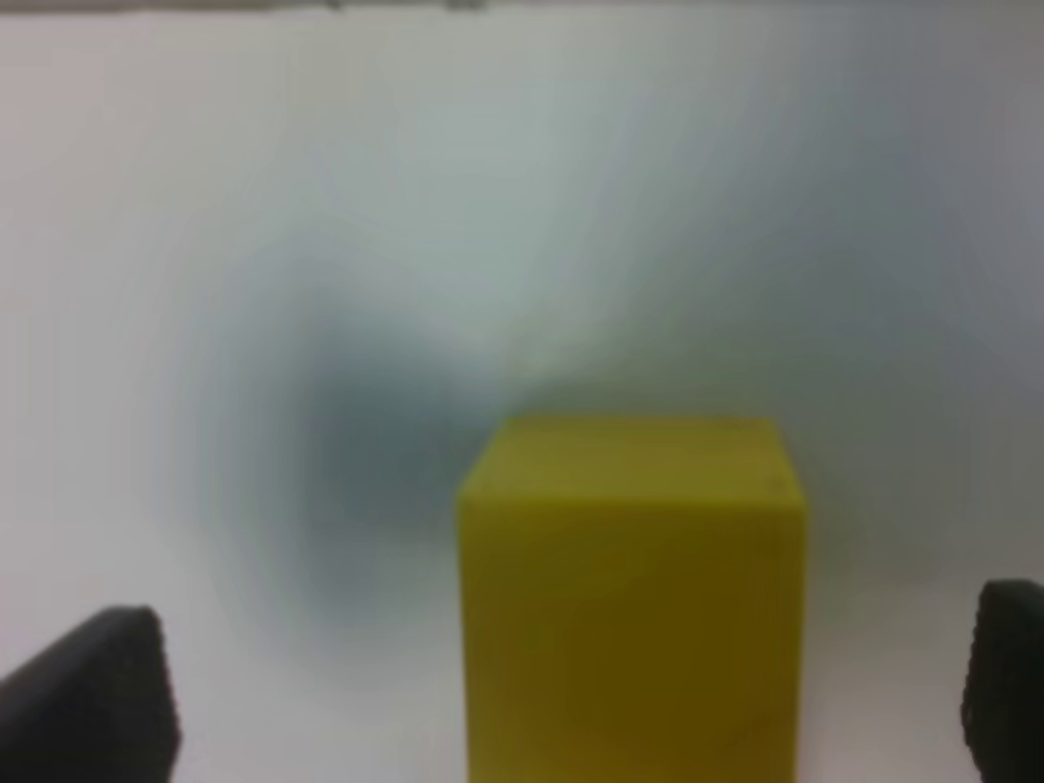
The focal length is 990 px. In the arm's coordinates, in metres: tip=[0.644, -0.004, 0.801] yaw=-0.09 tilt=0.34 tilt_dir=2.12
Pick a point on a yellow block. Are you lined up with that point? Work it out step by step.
Yellow block: pixel (632, 547)
Spot straight below the gripper: (546, 640)
Error right in the picture ≈ 0.011 m
Error up in the picture ≈ 0.014 m
Picture right, in the arm's axes = (cos(yaw), sin(yaw)) = (cos(-0.09), sin(-0.09)) = (0.996, -0.090)
Picture up, in the arm's axes = (-sin(yaw), cos(yaw)) = (0.090, 0.996)
Move = error right × picture right + error up × picture up = 0.011 × (0.996, -0.090) + 0.014 × (0.090, 0.996) = (0.012, 0.013) m
Target = tip + move = (0.644, -0.004) + (0.012, 0.013) = (0.656, 0.009) m
Distance to move = √(0.012² + 0.013²) = 0.018 m
Lined up (within 0.02 m)? 0.018 < 0.02, so yes
